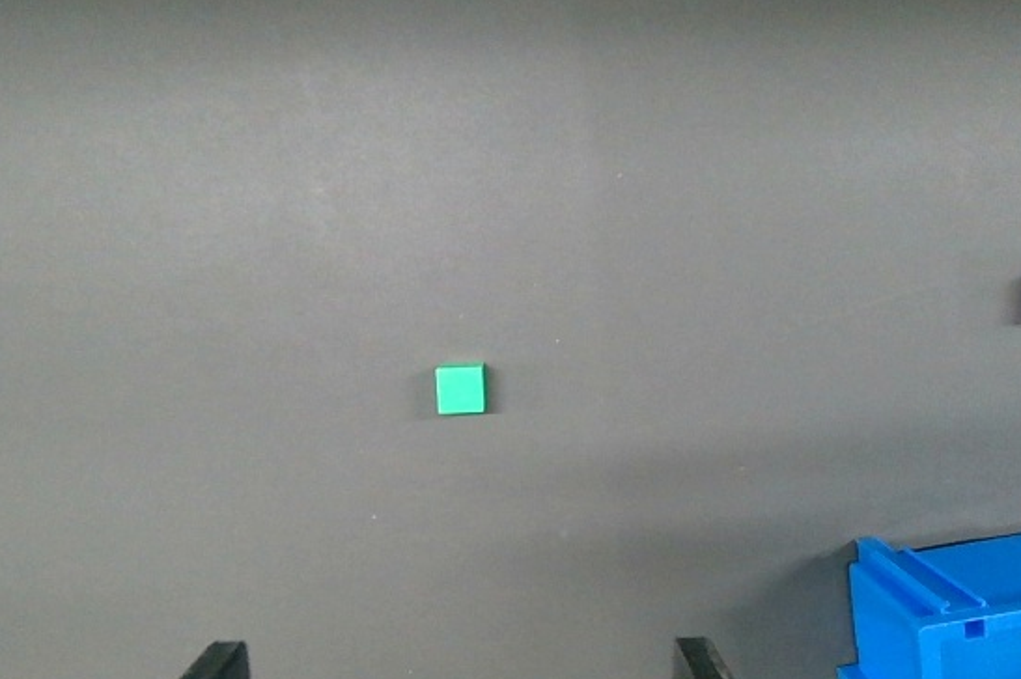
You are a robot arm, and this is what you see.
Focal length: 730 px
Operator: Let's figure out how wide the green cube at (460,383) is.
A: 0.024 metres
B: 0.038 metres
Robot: B
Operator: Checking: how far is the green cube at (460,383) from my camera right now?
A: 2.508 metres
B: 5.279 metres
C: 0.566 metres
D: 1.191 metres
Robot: C
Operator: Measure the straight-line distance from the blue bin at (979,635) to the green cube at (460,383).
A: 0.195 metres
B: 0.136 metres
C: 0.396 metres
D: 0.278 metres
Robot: C
